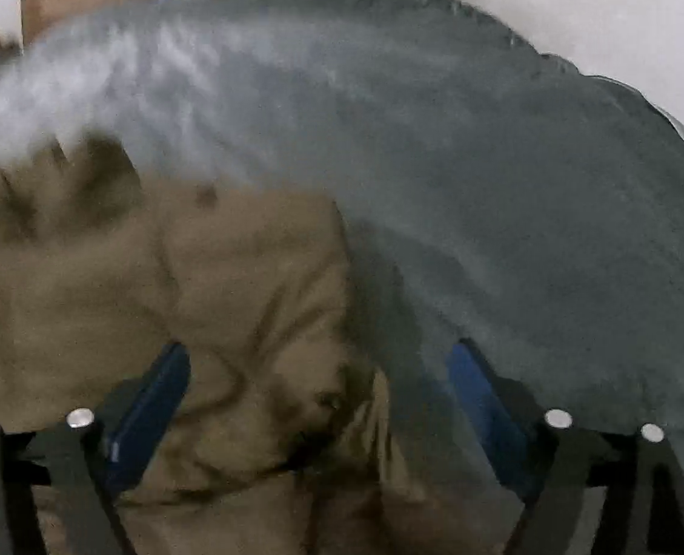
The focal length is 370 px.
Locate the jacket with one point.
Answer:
(195, 277)

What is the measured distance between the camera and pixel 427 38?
2.424ft

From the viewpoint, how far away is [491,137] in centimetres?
41.8

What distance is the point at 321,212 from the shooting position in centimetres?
21.4

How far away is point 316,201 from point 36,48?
152.0 cm

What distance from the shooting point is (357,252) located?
28.9cm

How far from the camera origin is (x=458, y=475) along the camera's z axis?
17.7 centimetres

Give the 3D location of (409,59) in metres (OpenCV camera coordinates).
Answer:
(0.135, -0.409, 0.611)

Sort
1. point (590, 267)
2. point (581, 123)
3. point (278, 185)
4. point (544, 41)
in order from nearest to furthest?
point (590, 267) → point (278, 185) → point (581, 123) → point (544, 41)

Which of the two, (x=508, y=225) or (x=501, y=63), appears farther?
(x=501, y=63)

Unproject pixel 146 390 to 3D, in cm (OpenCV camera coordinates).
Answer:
(-4.8, 3.0, 8.1)

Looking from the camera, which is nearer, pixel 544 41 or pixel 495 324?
pixel 495 324

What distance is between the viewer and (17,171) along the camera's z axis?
0.23 m

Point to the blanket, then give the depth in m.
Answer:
(528, 156), 0.391 m

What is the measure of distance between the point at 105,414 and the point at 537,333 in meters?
0.26

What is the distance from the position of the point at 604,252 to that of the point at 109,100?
767 mm

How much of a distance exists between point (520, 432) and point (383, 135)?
399mm

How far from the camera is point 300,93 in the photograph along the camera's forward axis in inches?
19.66

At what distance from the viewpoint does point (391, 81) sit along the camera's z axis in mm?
529
